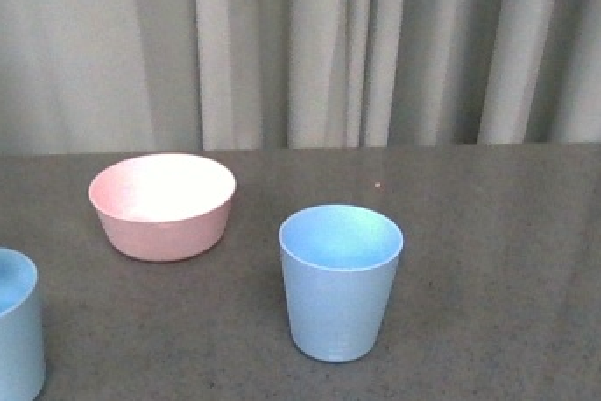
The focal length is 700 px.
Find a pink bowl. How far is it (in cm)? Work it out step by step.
Position in the image: (162, 205)
Edges: (95, 208), (228, 208)
Span in pixels = 228 - 95 = 133 px
Real span ≈ 11.1 cm
Distance from the camera = focal length × real span / span in pixels = 700 × 11.1 / 133 = 58.4 cm
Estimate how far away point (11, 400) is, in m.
0.42
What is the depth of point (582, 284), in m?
0.53
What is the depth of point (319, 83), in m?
0.69
